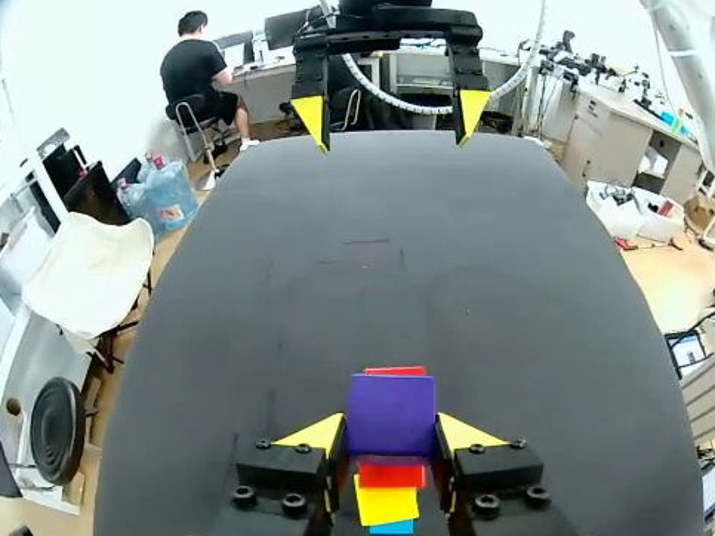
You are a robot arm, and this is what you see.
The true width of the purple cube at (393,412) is 3 cm.
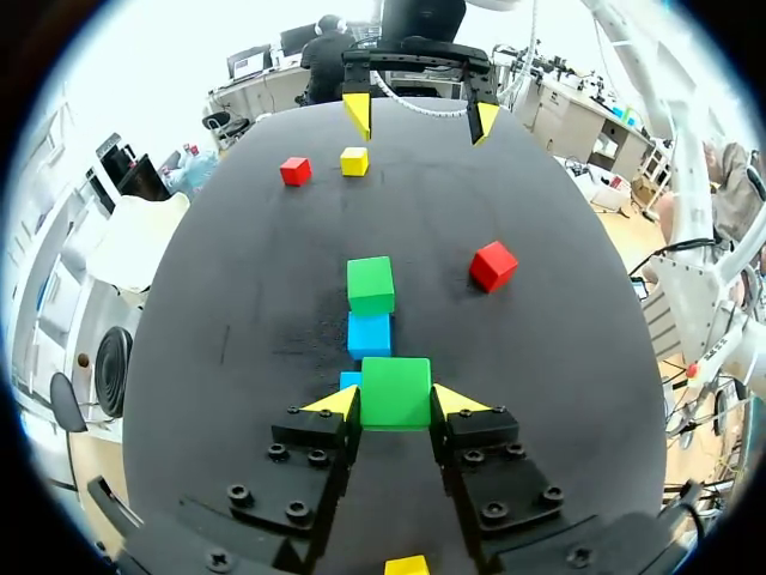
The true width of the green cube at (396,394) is 3 cm.
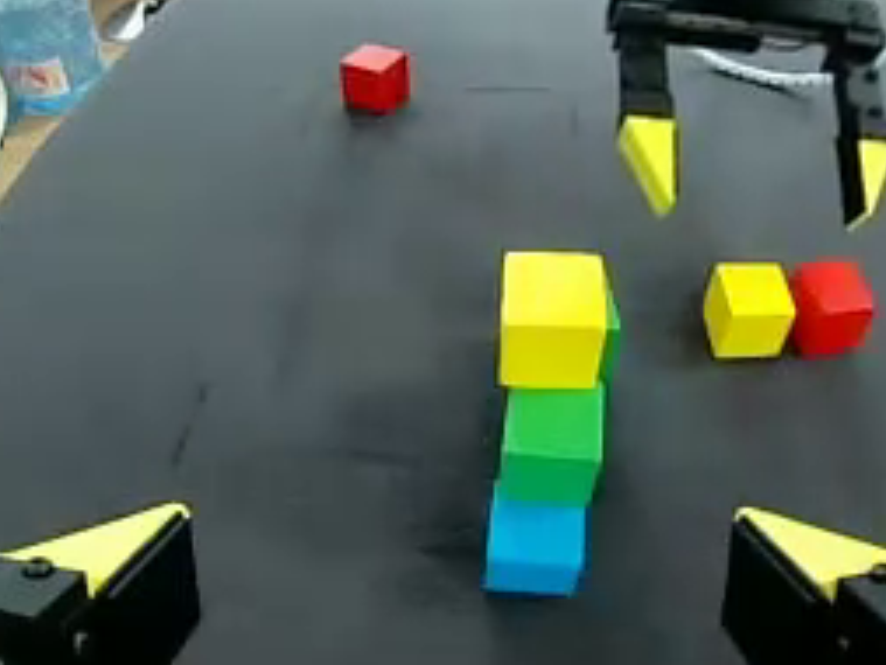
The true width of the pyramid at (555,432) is 3 cm.
